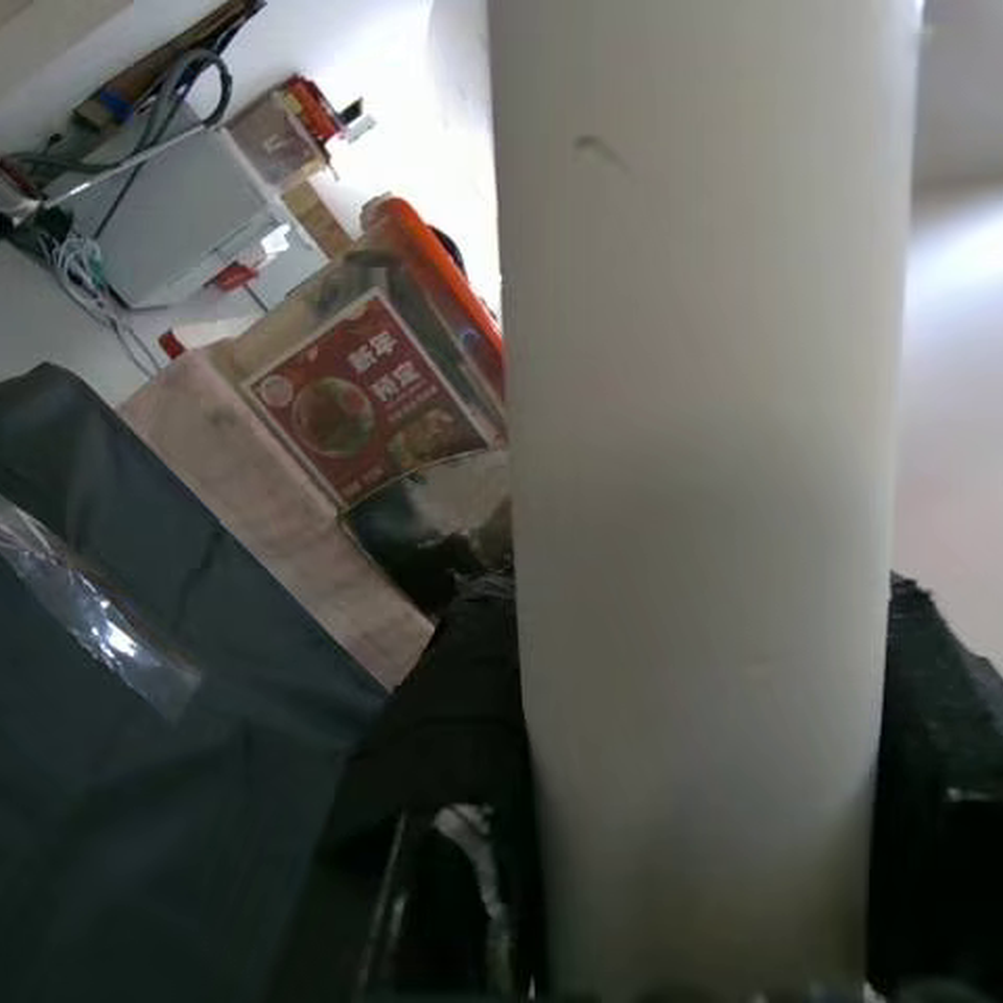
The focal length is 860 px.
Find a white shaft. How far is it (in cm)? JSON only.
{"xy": [701, 155], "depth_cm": 5.5}
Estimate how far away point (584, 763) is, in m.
0.062
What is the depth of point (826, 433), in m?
0.058
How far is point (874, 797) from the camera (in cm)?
6.7
